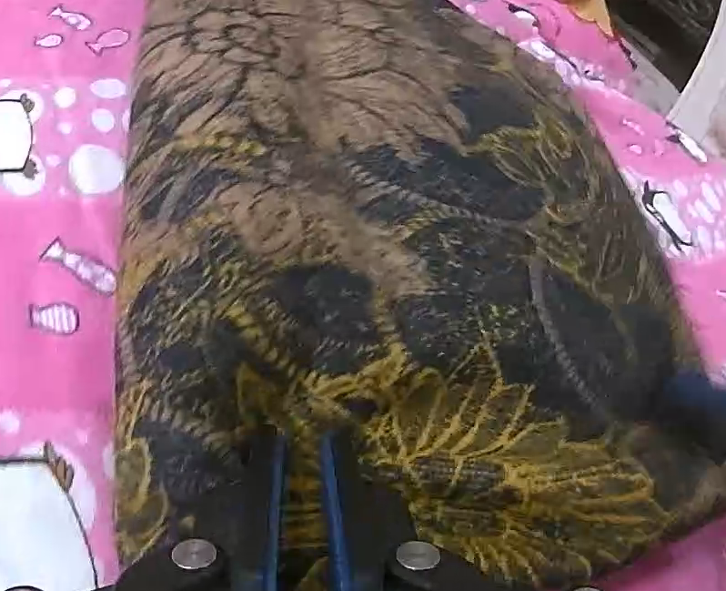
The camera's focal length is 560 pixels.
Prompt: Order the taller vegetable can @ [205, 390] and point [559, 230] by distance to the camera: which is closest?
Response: Taller vegetable can not found.

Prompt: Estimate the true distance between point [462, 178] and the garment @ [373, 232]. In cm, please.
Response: 4.2

